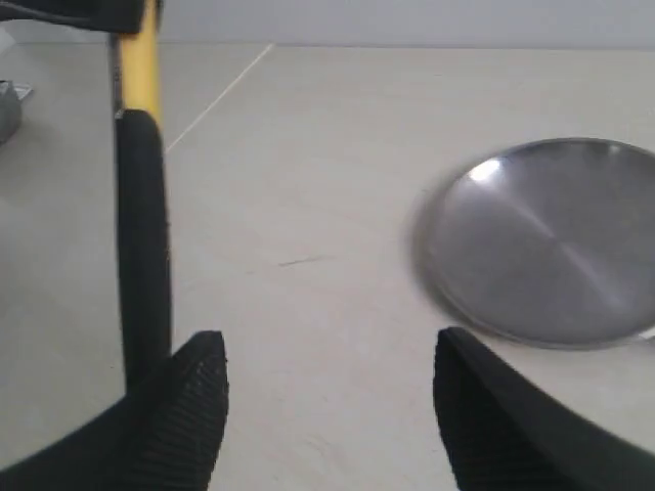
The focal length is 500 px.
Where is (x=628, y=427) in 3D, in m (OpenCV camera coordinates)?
(0.179, 0.120, 0.301)

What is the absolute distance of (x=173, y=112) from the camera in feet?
2.759

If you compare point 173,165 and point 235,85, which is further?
point 235,85

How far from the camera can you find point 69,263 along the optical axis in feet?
2.200

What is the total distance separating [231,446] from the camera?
39.9cm

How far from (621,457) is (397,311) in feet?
1.159

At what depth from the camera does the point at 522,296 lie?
0.377 metres

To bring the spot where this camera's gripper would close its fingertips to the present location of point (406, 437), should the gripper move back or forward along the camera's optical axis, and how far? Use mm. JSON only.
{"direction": "forward", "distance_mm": 228}

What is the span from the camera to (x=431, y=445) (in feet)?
1.111

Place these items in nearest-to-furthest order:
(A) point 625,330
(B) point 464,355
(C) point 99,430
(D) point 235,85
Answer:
(C) point 99,430 → (B) point 464,355 → (A) point 625,330 → (D) point 235,85

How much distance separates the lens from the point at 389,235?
476 millimetres

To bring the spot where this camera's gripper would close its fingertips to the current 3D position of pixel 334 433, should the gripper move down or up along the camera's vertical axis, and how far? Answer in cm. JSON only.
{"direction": "down", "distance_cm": 11.9}

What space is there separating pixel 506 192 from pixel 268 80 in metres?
0.460

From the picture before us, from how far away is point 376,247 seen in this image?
1.553 feet

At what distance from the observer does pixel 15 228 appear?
2.622 ft

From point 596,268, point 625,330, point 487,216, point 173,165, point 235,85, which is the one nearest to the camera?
point 625,330

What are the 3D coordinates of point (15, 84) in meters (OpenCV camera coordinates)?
(-0.822, -0.373, 1.350)

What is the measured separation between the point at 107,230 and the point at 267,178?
0.794 ft

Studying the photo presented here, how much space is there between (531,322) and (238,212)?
352mm

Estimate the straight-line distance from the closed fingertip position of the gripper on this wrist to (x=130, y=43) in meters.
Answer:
0.141

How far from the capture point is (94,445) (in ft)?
0.235

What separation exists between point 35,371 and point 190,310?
7.68 inches

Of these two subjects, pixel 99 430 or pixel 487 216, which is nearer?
pixel 99 430

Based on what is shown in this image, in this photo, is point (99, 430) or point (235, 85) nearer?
point (99, 430)

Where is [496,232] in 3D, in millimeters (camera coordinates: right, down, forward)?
(143, 6, 424)

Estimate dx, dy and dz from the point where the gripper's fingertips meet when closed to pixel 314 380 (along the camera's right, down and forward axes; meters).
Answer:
(-0.011, 0.091, 0.286)

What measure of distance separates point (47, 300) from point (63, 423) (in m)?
0.200
